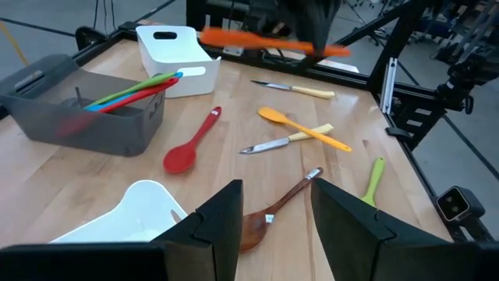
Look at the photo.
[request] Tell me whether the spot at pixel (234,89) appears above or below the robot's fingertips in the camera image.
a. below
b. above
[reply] b. above
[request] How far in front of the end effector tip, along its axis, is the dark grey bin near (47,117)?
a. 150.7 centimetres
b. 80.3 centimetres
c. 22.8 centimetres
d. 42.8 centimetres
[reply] c. 22.8 centimetres
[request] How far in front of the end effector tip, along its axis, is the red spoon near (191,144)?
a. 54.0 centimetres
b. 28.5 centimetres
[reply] b. 28.5 centimetres
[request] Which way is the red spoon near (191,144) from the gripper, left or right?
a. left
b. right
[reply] a. left
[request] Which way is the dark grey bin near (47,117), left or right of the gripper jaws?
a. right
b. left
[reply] b. left
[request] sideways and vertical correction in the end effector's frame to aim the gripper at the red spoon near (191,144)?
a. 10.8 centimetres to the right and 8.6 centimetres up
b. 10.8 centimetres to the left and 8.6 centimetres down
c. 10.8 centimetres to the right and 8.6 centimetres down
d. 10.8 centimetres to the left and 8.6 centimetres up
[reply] b. 10.8 centimetres to the left and 8.6 centimetres down
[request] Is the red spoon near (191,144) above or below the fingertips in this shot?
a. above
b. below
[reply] a. above
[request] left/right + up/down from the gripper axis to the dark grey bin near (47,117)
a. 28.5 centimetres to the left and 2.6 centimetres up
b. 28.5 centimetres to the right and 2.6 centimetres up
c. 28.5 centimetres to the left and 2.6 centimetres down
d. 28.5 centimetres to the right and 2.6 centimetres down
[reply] c. 28.5 centimetres to the left and 2.6 centimetres down
